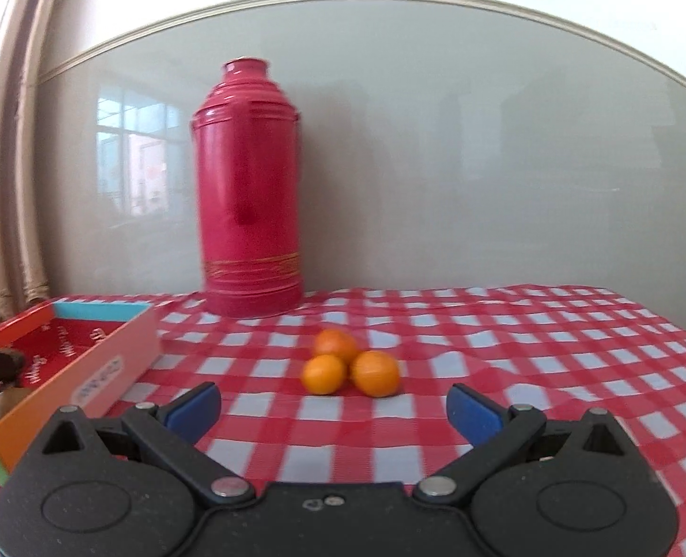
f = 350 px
The z-distance from the camera to the spot at (538,265) is 57 cm.
Measured from the camera, the spot at (188,463) is 6 cm away.
Of the oranges at (375,373) and the spot at (509,363), nearest the camera position is the oranges at (375,373).
From where the picture was taken, the spot at (620,224) is about 54 cm away.
Relative to the camera, the spot at (532,235) sits at a depth of 56 cm.
The distance from the camera to the spot at (546,95) is 50 cm.
From the viewpoint of this photo, the spot at (493,185) is 55 cm away.
The distance of the oranges at (375,373) from the spot at (538,265) is about 46 cm.
